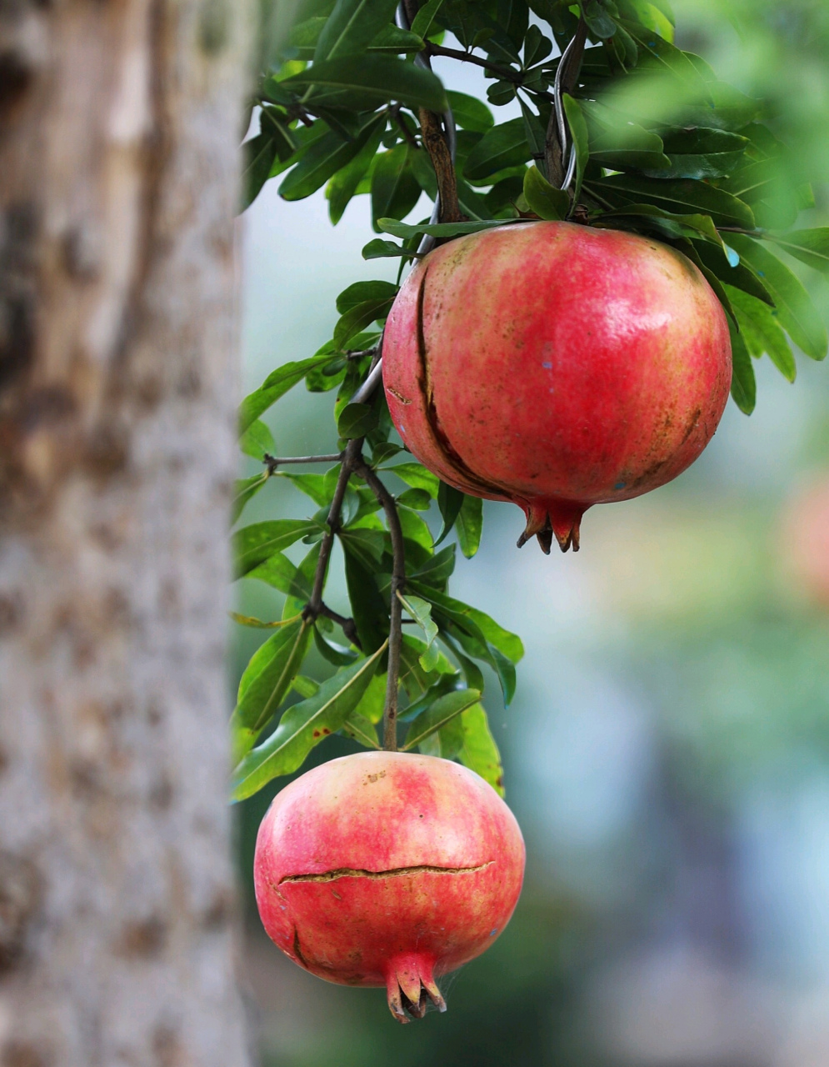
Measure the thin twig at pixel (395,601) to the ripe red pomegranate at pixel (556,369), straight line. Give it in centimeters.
13.8 centimeters
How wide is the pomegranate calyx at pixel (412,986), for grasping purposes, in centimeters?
1.4 centimeters
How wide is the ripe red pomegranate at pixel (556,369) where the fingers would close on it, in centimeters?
8.9 centimeters
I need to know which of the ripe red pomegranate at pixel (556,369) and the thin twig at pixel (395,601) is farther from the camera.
the thin twig
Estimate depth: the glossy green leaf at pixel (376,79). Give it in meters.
0.415 meters
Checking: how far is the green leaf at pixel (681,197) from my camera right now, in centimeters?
45.3 centimeters
